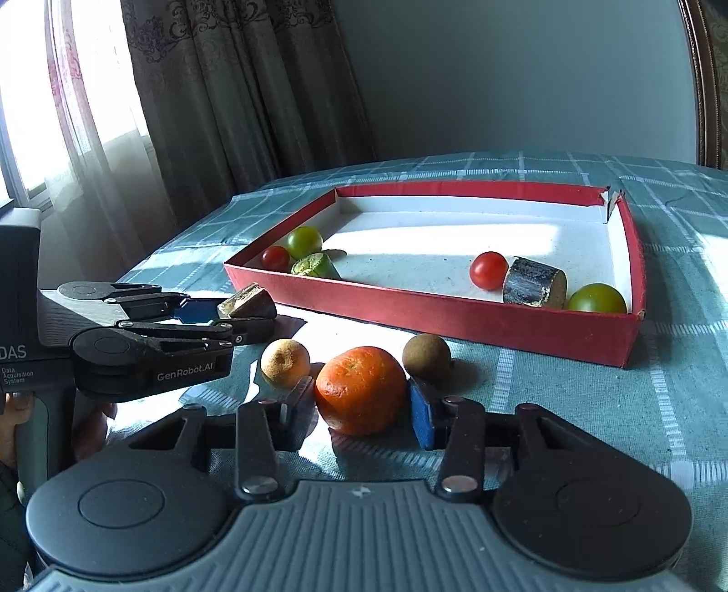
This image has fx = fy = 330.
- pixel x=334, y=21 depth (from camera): 40.2 inches
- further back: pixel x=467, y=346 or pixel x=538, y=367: pixel x=467, y=346
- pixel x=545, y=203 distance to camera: 11.1 inches
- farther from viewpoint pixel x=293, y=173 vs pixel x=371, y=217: pixel x=293, y=173
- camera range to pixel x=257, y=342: 9.2 inches
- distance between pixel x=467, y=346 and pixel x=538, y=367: 1.7 inches
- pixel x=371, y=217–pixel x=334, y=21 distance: 48.1 inches
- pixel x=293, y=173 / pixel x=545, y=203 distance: 37.2 inches
